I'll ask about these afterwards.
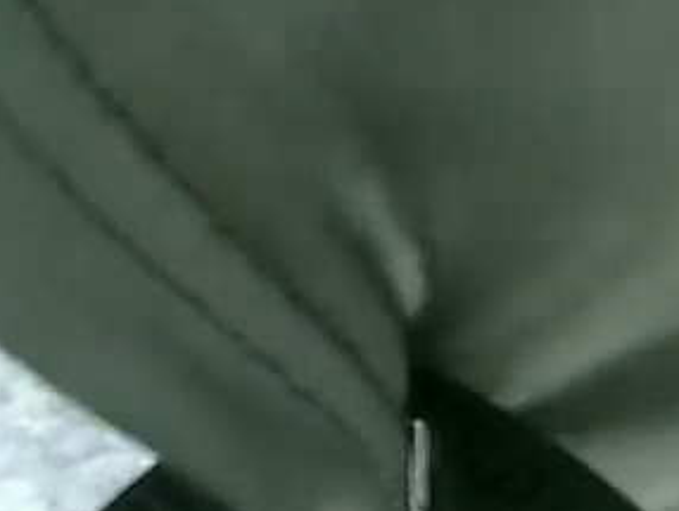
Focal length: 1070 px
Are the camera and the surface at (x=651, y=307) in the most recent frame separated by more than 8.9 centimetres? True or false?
true
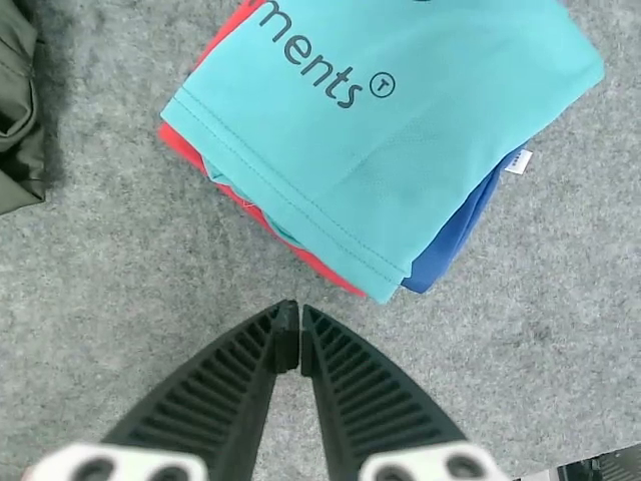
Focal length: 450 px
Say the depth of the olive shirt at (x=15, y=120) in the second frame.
21.7 centimetres
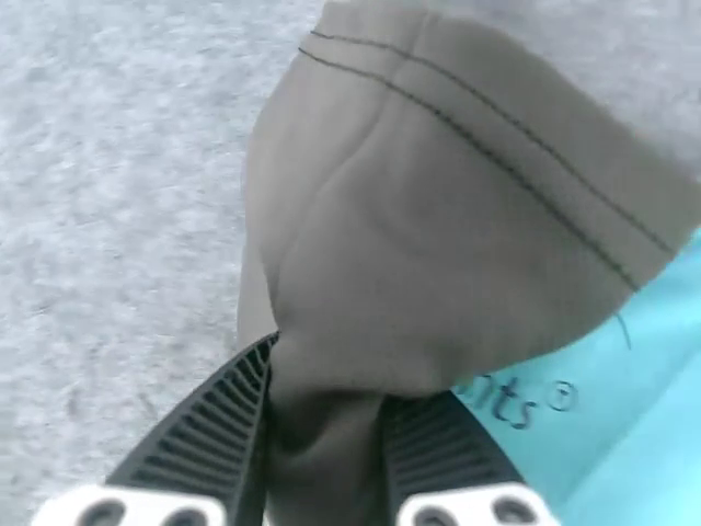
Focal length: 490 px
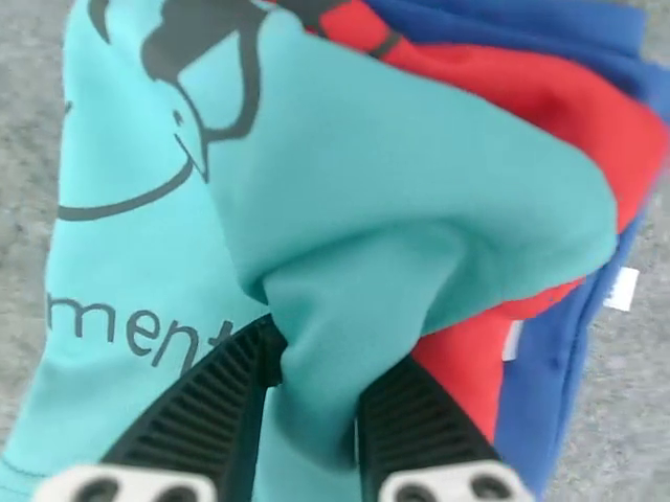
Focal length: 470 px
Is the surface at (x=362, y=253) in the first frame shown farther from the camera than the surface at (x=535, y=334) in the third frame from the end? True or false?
false
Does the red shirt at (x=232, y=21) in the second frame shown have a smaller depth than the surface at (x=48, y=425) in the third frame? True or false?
true
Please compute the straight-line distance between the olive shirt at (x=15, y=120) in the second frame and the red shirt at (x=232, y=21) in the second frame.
11.5 centimetres
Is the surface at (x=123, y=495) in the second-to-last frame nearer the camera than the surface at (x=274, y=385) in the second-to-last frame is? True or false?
true
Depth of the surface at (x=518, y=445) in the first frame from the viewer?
11.1 centimetres
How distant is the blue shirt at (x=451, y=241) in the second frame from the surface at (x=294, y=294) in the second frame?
9.9 centimetres
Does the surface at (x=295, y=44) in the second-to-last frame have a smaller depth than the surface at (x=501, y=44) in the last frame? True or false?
false
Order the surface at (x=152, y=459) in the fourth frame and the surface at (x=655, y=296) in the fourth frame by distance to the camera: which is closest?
the surface at (x=152, y=459) in the fourth frame
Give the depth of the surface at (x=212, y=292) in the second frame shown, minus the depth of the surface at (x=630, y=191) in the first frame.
15.0 centimetres
